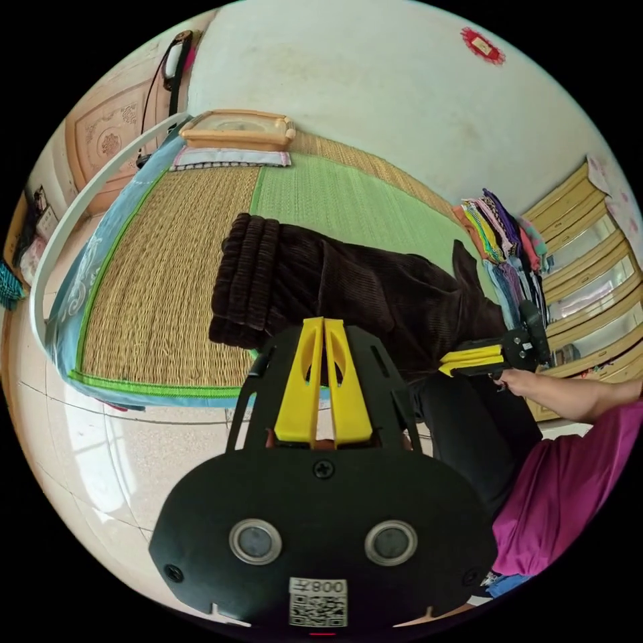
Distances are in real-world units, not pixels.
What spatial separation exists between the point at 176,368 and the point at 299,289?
0.36 meters

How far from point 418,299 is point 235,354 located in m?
0.66

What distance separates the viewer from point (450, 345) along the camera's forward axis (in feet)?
2.27

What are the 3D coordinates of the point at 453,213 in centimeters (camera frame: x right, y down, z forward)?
(146.4, -129.3, 159.4)

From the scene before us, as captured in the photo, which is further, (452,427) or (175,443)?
(175,443)

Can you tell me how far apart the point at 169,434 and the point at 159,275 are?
48.20 inches

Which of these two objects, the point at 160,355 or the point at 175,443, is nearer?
the point at 160,355

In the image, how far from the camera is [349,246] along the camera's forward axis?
0.63 meters

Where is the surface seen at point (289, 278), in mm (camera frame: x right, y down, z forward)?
(-81, -117, 433)

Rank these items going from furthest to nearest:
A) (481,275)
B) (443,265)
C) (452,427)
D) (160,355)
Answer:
(481,275) > (443,265) > (452,427) > (160,355)

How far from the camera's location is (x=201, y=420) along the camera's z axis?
1083 mm

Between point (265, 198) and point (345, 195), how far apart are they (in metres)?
0.44

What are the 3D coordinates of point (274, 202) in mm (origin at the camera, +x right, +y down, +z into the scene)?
(-201, -514, 659)

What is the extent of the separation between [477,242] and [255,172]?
2165mm

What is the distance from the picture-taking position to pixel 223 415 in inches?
45.97

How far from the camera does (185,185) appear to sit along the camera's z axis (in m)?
0.52

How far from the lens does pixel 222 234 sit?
53.3 cm

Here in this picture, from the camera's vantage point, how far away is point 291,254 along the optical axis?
1.447ft

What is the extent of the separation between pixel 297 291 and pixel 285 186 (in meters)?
0.64

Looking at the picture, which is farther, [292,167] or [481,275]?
[481,275]

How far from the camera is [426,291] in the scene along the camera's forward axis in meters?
0.68

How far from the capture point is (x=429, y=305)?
0.68 m

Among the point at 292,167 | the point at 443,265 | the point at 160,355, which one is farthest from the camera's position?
the point at 443,265
